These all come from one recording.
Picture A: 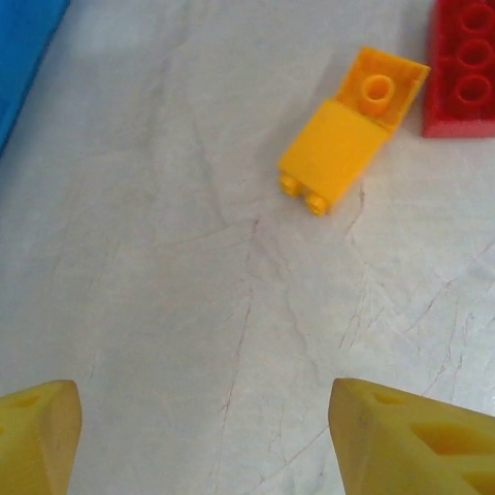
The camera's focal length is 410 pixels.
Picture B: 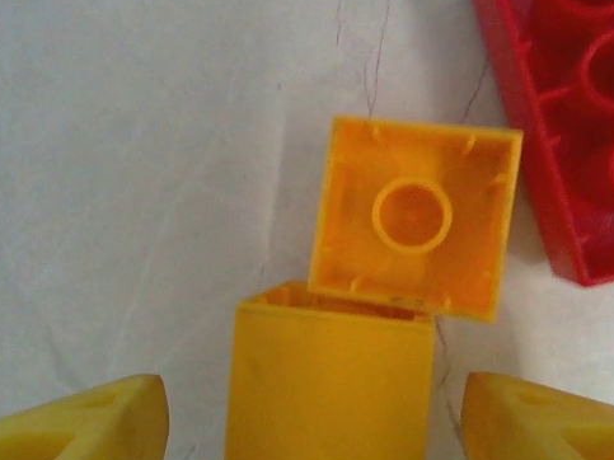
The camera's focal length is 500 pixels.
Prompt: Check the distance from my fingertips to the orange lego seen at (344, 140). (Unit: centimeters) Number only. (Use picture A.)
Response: 13.3

